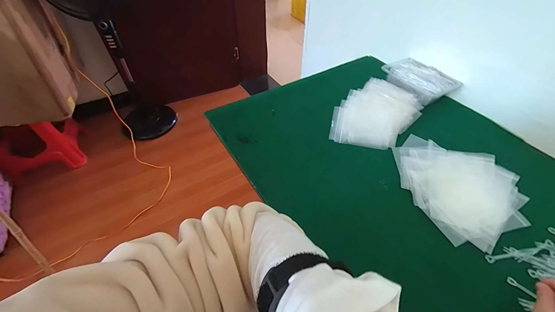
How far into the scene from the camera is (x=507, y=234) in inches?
16.85

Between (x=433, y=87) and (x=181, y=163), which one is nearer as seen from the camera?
(x=433, y=87)

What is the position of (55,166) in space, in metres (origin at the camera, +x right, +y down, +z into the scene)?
(-1.249, 0.057, 1.392)

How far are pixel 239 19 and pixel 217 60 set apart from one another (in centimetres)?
33.4

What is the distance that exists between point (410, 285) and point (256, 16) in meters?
1.89

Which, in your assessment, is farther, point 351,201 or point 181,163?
point 181,163

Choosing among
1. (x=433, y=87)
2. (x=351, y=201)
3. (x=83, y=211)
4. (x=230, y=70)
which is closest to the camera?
(x=351, y=201)

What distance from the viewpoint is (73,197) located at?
1.34 meters

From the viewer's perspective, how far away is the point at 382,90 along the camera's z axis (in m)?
0.63

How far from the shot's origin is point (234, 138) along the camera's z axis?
59.8 centimetres

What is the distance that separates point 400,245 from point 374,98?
0.34 m

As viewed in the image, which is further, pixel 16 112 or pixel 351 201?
pixel 16 112

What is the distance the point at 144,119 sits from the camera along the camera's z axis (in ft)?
5.34

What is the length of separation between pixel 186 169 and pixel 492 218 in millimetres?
1341

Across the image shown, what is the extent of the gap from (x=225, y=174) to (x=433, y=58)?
113.7 centimetres

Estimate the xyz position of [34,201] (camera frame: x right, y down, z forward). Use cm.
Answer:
(-126.5, 24.0, 129.0)

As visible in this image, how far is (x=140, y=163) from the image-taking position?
4.698 ft

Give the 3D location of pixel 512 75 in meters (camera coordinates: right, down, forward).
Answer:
(0.692, -0.239, 0.729)

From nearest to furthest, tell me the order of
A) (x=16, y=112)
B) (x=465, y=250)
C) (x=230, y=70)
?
(x=465, y=250), (x=16, y=112), (x=230, y=70)

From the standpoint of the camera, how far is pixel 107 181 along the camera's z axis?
1394 millimetres

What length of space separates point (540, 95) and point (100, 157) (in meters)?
1.93

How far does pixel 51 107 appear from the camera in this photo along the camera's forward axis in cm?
109.4

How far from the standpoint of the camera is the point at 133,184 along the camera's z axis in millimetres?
1381
